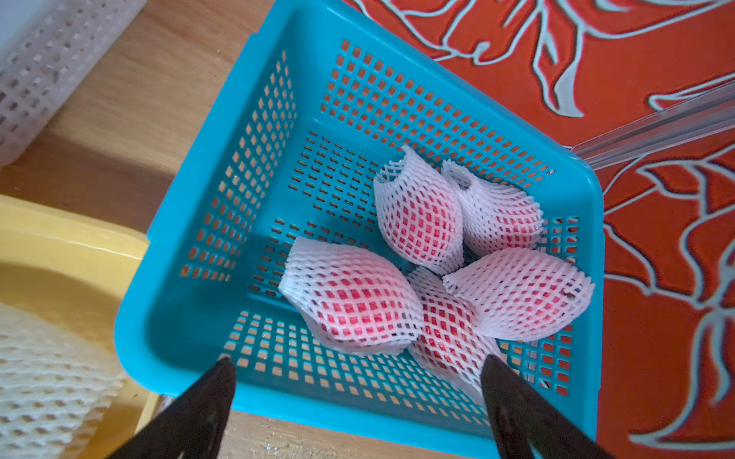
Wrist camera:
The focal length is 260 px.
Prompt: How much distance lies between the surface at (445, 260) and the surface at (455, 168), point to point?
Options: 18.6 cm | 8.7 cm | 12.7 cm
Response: 8.7 cm

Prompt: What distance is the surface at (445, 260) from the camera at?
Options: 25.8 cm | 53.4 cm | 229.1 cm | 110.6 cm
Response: 25.8 cm

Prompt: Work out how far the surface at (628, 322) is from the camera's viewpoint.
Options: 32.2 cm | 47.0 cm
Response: 32.2 cm

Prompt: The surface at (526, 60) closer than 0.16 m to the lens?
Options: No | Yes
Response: No

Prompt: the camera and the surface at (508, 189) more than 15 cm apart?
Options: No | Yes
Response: Yes

